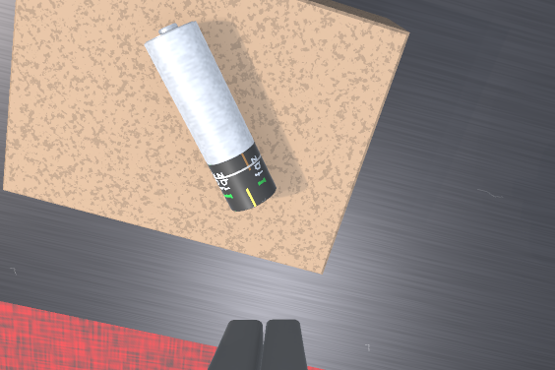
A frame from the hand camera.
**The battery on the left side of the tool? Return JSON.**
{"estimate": true}

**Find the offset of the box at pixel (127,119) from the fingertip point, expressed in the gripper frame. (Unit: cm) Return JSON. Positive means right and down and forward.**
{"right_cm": -4.3, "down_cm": -3.1, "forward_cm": 5.5}

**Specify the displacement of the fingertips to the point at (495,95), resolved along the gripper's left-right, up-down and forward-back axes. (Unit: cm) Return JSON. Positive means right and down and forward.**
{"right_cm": 7.9, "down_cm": -2.9, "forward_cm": 10.1}

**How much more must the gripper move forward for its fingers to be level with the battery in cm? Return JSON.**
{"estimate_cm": 4.0}

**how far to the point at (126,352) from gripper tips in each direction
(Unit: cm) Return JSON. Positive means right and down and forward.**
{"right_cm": -7.8, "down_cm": 9.5, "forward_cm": 10.9}

